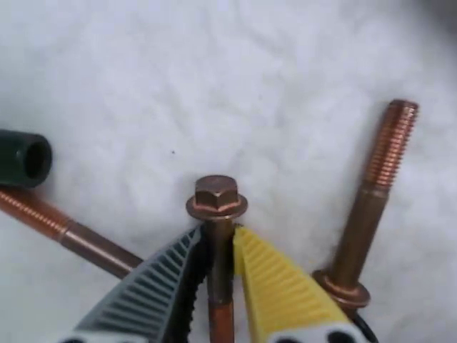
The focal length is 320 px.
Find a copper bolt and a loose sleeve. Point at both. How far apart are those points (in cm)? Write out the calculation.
Copper bolt: pixel (216, 201), depth ≈ 11.0 cm
Loose sleeve: pixel (21, 158), depth ≈ 11.6 cm
Offset in the image plane ≈ 7.1 cm
Depth offset = 11.6 - 11.0 = 0.6 cm
Distance = √(offset in the image plane² + depth offset²) = √(7.1² + 0.6²) = 7.1 cm
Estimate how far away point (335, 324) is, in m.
0.079
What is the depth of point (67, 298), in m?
0.148
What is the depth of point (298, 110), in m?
0.121
